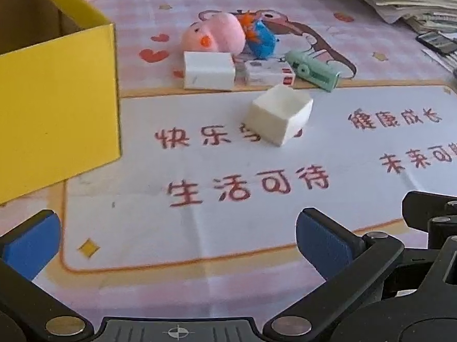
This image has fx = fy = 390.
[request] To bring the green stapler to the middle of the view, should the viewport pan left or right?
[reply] right
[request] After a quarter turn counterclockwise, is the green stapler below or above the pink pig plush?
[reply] above
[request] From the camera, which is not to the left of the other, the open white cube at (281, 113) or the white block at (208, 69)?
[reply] the open white cube
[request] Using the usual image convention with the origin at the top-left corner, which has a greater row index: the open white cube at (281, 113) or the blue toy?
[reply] the open white cube
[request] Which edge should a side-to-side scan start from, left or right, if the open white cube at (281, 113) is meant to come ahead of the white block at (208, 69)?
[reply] right
